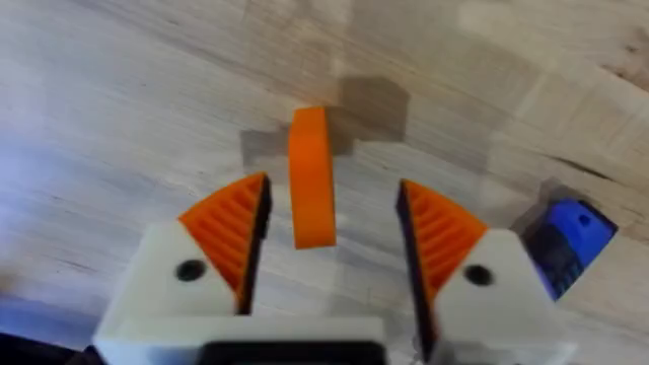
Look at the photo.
(1) How far into the scene is pixel 322,54, counting from the camera? No need to be exact.
Solution: approx. 23 cm
(2) Assess if pixel 422,27 is at a larger distance from the camera than pixel 604,269.
Solution: no
(3) Estimate the true distance between pixel 604,269 and pixel 322,54. No need to be exact.
Solution: approx. 29 cm
